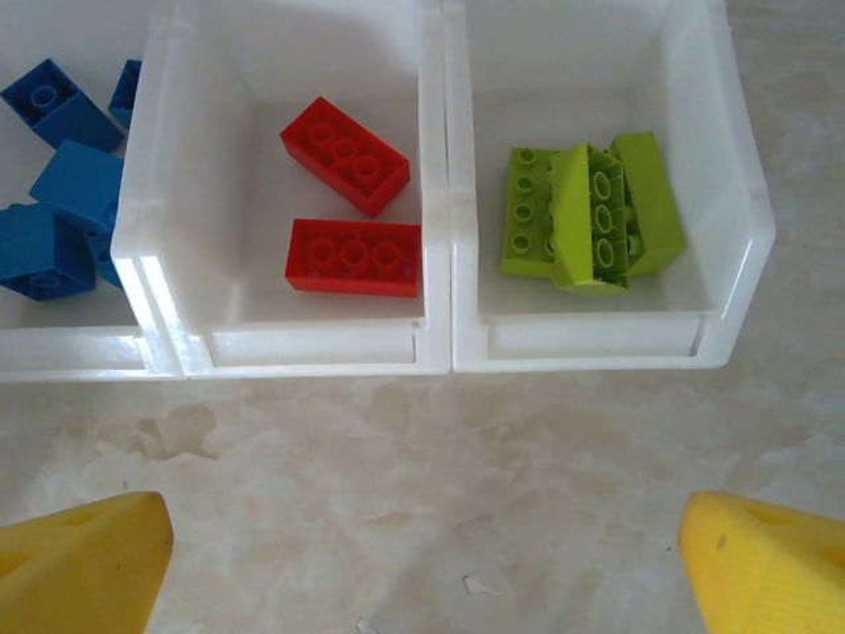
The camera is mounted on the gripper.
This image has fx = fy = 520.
Question: Viewed from the camera, which direction does the blue lego located at [50, 105] move if it trades places with the lime green lego located at [655, 234]: left or right?
Answer: Right

Question: If you reflected this image in a mirror held along its bottom edge, would the reflection show the lime green lego located at [655, 234] to the right or left of the blue brick located at [122, 105]?
Answer: Right

Question: After flipping this image so left swaps with right, is the blue lego located at [50, 105] on the left or right?
Answer: Right

